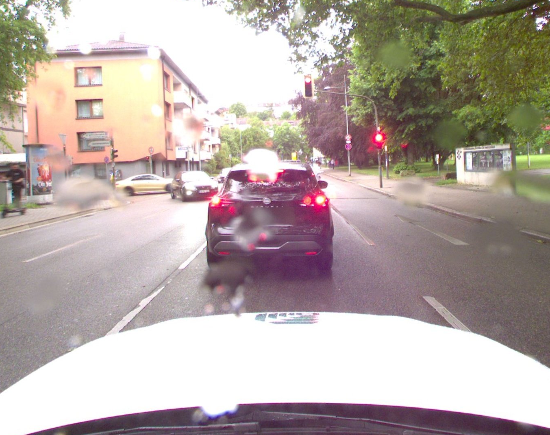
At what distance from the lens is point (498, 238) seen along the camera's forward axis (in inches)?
313

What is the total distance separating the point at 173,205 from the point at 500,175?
45.7 feet

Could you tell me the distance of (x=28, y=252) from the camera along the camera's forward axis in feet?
27.7

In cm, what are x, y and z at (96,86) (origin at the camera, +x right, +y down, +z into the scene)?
(-1524, -1108, 3267)

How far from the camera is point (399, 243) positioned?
760 cm

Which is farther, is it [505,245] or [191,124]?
[191,124]

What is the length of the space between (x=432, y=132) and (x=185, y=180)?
22051 mm

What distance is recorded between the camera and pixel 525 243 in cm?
735

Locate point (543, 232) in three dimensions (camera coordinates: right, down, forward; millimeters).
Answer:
(5210, 274, 7690)

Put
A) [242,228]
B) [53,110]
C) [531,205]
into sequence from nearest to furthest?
[242,228] < [531,205] < [53,110]

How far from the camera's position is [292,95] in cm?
6279

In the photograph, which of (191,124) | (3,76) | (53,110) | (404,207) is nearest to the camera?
(404,207)

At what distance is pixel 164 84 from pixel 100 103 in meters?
5.64

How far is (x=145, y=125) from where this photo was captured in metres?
33.4

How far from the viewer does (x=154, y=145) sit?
110 ft

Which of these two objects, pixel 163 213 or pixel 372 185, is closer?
pixel 163 213

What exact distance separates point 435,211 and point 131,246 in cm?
900

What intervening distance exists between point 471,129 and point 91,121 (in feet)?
102

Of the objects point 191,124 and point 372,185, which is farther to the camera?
point 191,124

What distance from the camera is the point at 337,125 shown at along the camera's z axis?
153 ft

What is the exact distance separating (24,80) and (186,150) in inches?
857

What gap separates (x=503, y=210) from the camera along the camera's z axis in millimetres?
10744

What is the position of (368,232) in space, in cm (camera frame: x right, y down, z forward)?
(207, 30, 883)
